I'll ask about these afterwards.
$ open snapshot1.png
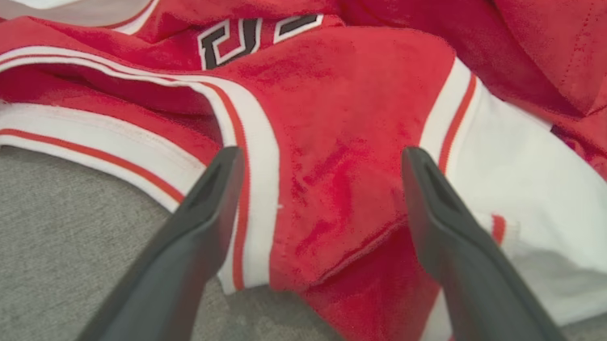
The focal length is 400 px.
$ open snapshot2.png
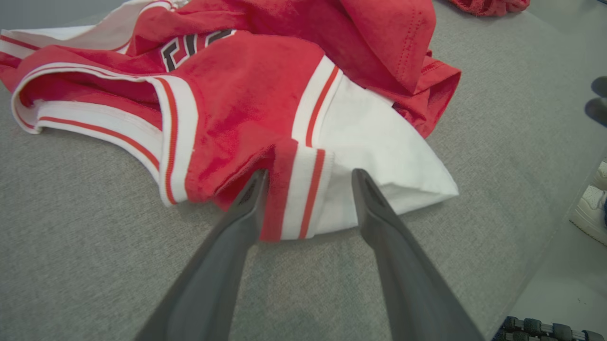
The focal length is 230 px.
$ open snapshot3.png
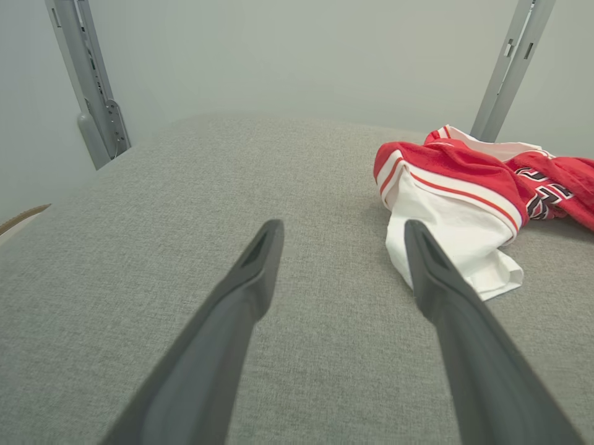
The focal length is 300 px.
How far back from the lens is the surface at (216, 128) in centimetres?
44.3 centimetres.
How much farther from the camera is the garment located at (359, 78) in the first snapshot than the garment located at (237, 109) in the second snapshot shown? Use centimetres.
2.3 centimetres.
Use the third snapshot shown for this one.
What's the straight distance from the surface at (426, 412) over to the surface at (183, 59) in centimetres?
85.9 centimetres.
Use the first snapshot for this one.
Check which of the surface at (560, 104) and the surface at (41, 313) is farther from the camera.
The surface at (560, 104).
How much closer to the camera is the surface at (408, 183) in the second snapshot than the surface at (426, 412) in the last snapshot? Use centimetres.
3.7 centimetres.
